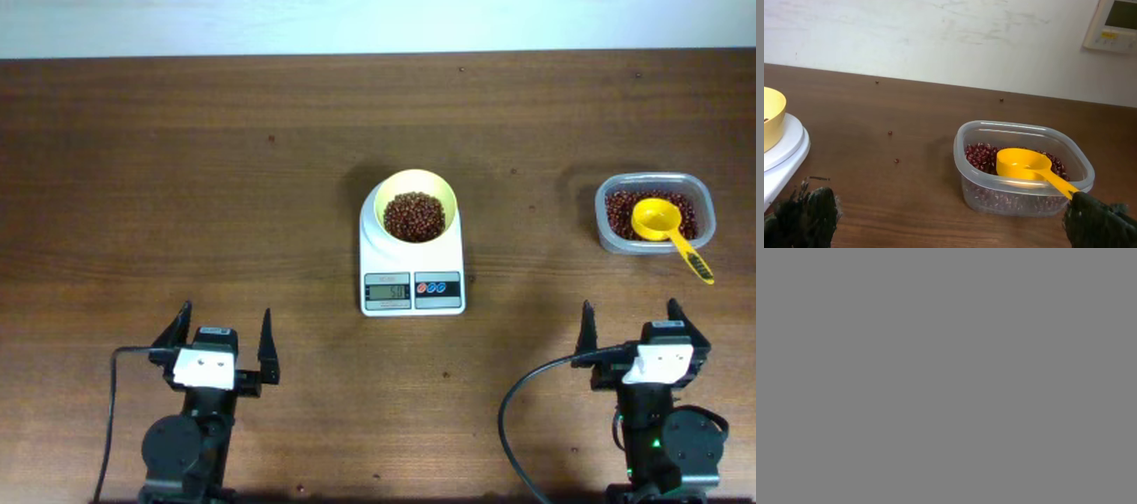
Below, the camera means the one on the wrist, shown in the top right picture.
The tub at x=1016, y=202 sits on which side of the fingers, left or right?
right
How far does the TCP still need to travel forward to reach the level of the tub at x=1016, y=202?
0.134 m
